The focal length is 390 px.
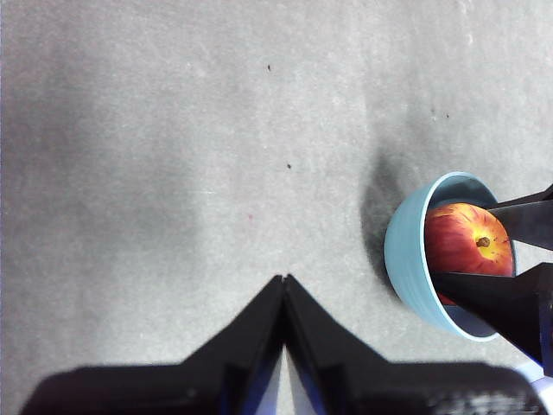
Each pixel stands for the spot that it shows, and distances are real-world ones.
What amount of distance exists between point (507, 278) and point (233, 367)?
0.22 meters

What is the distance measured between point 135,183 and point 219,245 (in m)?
0.06

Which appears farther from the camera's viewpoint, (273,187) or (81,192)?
(273,187)

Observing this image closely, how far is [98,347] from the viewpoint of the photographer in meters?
0.19

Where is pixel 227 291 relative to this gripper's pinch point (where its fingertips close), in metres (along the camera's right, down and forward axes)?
(-0.033, 0.019, 0.105)

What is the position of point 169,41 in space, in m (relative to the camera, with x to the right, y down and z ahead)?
(-0.068, -0.100, 0.238)

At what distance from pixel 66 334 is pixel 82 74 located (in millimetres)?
130

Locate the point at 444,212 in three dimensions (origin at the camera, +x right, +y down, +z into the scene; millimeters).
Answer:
(114, 3, 279)

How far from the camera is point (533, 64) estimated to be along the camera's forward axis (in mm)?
544

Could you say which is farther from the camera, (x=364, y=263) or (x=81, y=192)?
(x=364, y=263)

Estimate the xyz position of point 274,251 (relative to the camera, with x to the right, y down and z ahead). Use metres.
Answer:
(-0.006, 0.028, 0.252)

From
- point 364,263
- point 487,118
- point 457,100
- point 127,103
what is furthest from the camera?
point 487,118

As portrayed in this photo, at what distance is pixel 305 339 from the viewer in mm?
88

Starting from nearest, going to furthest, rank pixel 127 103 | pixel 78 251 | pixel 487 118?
pixel 78 251
pixel 127 103
pixel 487 118

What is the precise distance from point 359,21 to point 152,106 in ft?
0.71

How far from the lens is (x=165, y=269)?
21.1 centimetres

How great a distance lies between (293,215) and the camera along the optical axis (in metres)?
0.27

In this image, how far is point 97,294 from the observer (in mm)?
190

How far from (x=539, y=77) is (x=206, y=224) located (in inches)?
21.54

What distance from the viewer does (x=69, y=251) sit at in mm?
187

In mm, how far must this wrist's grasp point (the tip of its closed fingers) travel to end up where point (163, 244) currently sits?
111

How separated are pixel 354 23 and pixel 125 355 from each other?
308 millimetres

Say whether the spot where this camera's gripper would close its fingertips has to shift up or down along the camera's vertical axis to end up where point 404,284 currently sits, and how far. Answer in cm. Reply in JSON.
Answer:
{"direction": "down", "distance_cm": 2.4}

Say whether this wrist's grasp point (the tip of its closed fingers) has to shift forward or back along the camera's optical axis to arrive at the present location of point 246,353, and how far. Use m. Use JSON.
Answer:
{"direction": "back", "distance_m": 0.041}

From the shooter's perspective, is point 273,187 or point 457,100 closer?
point 273,187

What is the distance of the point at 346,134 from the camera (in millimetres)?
311

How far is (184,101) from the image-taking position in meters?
0.24
